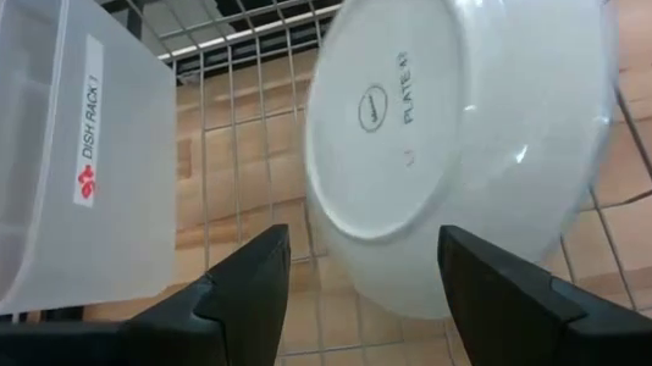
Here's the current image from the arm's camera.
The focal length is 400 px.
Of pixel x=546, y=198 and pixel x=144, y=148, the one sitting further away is pixel x=144, y=148.
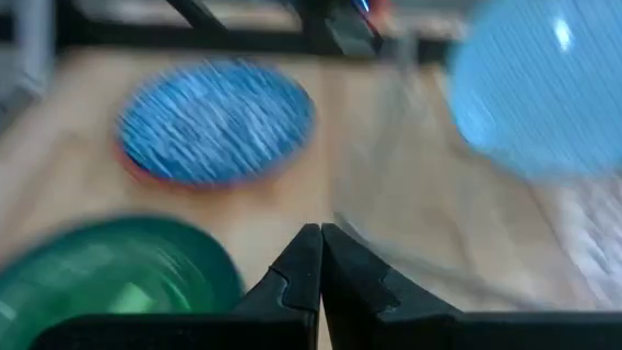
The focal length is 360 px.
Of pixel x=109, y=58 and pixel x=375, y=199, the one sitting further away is pixel x=109, y=58.
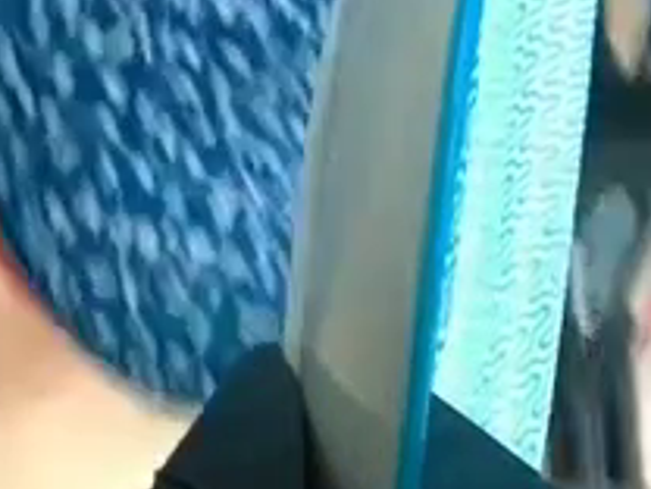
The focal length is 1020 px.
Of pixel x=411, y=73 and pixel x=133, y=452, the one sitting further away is pixel x=133, y=452.
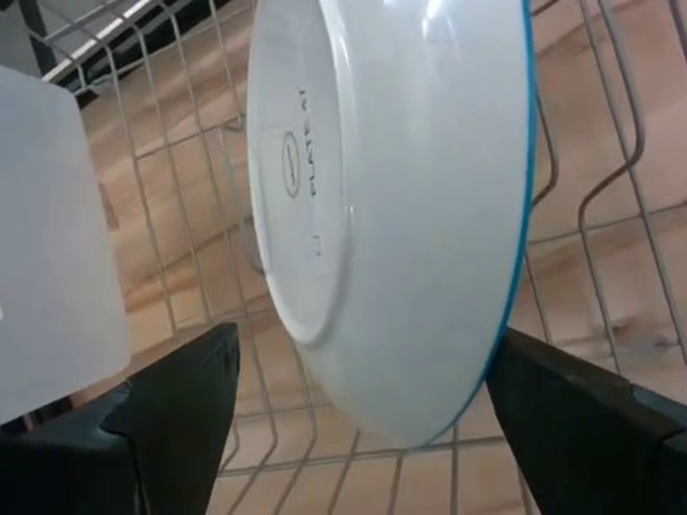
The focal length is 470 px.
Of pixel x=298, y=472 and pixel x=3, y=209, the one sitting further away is pixel x=298, y=472.
